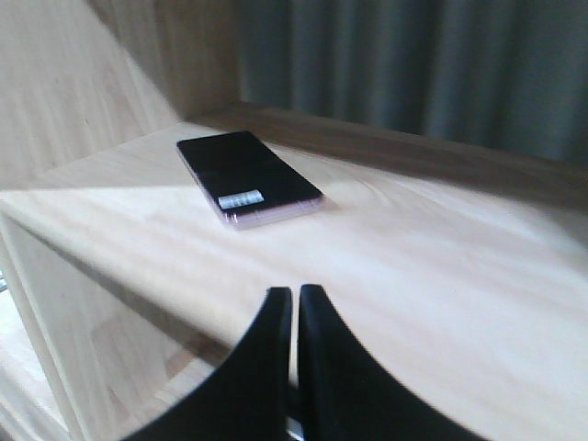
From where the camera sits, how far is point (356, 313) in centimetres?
23.5

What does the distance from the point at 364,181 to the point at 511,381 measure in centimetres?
19.9

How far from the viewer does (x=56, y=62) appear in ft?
1.229

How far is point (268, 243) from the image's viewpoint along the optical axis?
29.3 cm

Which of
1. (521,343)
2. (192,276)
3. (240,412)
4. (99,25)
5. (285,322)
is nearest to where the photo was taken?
(240,412)

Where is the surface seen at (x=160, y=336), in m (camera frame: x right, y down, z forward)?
(-0.169, 0.159, 0.564)

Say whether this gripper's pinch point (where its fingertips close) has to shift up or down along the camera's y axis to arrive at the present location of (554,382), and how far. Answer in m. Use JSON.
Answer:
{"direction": "down", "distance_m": 0.044}

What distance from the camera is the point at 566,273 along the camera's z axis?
0.258m

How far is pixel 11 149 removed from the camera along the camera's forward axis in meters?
0.364

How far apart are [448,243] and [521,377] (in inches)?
4.05

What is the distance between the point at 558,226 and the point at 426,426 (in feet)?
0.924

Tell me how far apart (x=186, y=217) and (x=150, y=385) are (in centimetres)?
34.7

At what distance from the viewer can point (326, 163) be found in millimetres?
399

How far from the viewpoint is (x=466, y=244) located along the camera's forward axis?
0.285m

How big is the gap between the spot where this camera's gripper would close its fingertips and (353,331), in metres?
0.111

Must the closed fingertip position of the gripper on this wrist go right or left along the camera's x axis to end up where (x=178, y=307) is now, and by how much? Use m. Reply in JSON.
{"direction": "left", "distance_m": 0.064}

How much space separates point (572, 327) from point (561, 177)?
0.592ft

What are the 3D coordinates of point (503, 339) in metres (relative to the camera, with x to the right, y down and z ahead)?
(0.098, 0.062, 0.216)

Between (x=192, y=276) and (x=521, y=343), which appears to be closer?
(x=521, y=343)

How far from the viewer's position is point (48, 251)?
41.3 cm

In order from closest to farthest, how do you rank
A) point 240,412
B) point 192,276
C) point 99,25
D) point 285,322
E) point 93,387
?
point 240,412 < point 285,322 < point 192,276 < point 99,25 < point 93,387

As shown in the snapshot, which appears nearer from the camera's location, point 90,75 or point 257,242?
point 257,242

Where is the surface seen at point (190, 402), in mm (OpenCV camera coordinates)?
(-15, 28, 66)

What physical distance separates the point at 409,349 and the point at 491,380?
0.117 feet

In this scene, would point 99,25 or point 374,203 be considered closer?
point 374,203

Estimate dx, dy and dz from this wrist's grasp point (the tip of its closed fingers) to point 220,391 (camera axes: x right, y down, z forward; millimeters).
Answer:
(-12, -2, -51)

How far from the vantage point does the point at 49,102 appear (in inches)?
14.89
